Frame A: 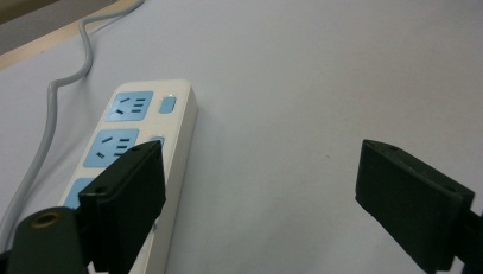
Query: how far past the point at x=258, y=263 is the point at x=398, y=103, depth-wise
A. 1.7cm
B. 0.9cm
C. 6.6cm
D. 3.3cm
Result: C. 6.6cm
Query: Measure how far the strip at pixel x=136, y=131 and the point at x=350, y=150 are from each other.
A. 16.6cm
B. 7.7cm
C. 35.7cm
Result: A. 16.6cm
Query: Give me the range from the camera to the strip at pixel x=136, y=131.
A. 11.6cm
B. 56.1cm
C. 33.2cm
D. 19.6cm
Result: D. 19.6cm
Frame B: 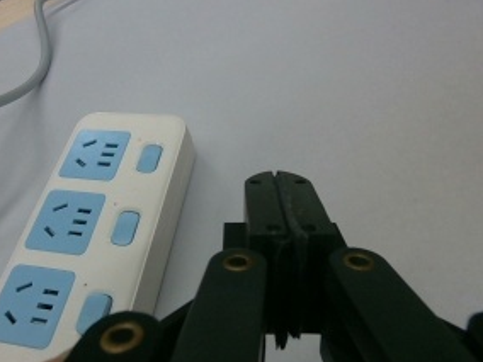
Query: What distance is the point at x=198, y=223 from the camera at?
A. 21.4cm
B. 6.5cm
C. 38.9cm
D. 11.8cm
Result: A. 21.4cm
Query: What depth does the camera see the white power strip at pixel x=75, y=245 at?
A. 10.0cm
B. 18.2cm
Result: B. 18.2cm
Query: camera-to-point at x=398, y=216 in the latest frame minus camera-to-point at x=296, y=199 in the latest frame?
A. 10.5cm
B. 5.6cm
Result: A. 10.5cm
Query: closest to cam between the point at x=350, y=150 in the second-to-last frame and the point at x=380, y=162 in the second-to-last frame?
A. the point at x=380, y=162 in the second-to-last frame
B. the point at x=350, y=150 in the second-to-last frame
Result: A. the point at x=380, y=162 in the second-to-last frame
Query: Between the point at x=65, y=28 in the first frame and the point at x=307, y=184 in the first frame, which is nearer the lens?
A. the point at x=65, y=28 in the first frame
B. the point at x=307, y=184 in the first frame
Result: B. the point at x=307, y=184 in the first frame
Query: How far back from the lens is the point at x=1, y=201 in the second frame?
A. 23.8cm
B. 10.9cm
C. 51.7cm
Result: A. 23.8cm
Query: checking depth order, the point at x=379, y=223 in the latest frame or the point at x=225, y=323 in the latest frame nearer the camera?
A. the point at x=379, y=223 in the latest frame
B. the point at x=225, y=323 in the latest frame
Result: B. the point at x=225, y=323 in the latest frame
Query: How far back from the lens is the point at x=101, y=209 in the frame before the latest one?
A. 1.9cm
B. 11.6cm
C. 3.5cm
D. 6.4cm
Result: D. 6.4cm
